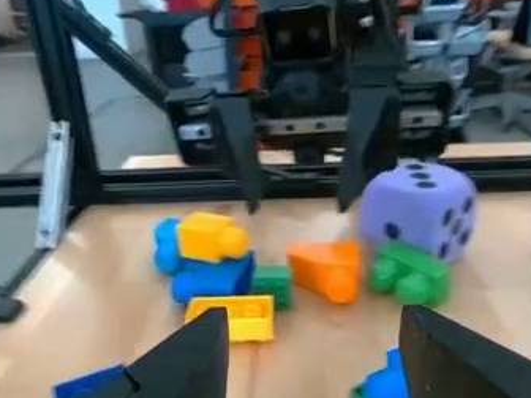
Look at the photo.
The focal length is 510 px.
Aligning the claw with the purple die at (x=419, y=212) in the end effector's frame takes 12.1 centimetres right and 7.6 centimetres down.
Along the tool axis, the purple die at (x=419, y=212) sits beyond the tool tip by 31.9 centimetres.
